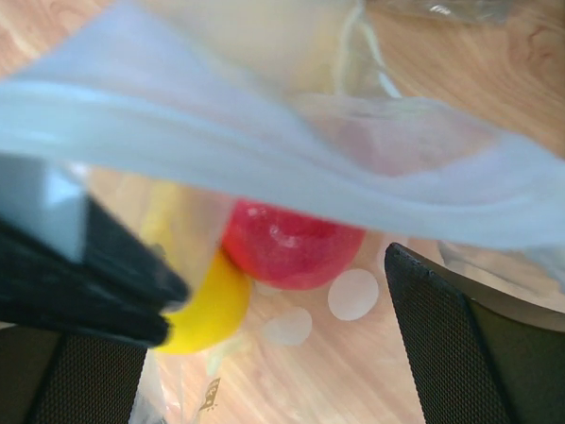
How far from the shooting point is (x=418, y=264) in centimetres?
12.2

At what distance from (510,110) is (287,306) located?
0.642 feet

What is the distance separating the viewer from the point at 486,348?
0.267ft

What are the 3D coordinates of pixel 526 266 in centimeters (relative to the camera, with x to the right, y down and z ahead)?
(14.9, 3.3, 22.3)

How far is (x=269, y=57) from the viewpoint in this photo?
9.58 inches

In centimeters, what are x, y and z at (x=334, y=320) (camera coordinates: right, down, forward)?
(3.5, 7.2, 24.4)

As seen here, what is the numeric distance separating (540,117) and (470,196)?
0.069 m

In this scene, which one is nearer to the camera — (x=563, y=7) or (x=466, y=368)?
(x=466, y=368)

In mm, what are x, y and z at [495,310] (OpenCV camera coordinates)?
(49, 23, 85)

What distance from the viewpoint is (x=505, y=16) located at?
0.243m

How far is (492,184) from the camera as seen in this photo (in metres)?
0.229

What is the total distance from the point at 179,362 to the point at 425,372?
0.198 metres

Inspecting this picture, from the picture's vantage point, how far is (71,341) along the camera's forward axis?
0.274 feet

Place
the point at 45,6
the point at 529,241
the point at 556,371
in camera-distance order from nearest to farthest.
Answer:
1. the point at 556,371
2. the point at 529,241
3. the point at 45,6

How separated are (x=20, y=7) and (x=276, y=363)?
1.247 ft

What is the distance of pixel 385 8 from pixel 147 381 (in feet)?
1.048

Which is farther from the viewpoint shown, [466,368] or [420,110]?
[420,110]

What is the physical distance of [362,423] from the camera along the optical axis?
0.768 feet

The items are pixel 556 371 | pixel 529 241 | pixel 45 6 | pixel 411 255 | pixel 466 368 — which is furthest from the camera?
pixel 45 6

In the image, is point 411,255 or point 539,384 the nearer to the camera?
point 539,384

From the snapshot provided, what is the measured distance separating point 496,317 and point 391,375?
176 millimetres

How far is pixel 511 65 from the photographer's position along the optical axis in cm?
23.9

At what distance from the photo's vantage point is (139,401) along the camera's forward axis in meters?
0.264
